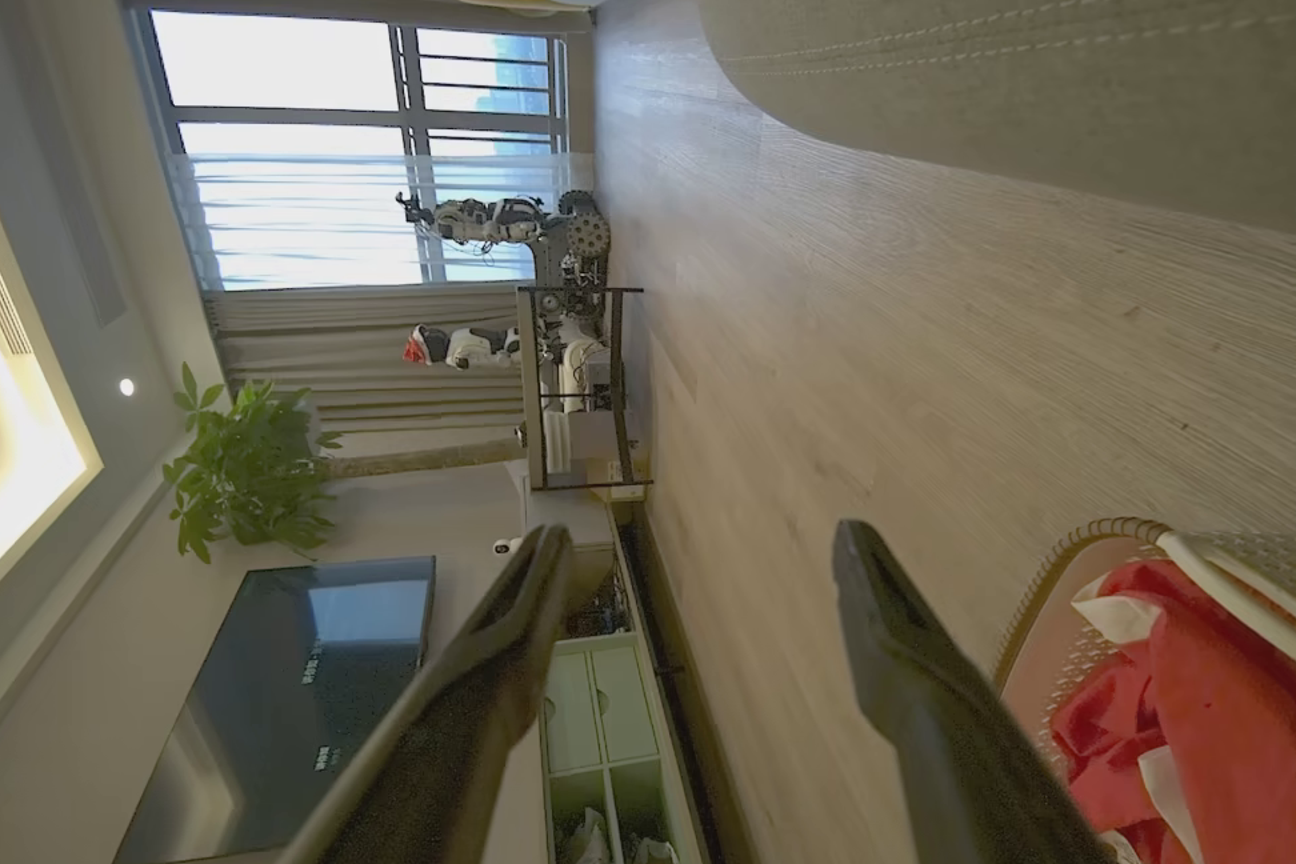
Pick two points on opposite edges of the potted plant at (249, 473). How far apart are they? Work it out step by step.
Real span ≈ 81.1 cm
Edge pixels: (246, 545), (254, 382)
Span in the image = √((254 − 246)² + (545 − 382)²) = 163 px
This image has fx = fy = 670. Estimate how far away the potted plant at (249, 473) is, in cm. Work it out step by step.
Distance = focal length × real span ÷ span in the image = 670 × 81.1 ÷ 163 = 333.4 cm
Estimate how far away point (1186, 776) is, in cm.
33.3
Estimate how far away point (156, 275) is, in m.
3.36
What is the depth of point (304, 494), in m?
3.32
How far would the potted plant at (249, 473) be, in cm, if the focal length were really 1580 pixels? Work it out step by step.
Distance = focal length × real span ÷ span in the image = 1580 × 81.1 ÷ 163 = 786.1 cm
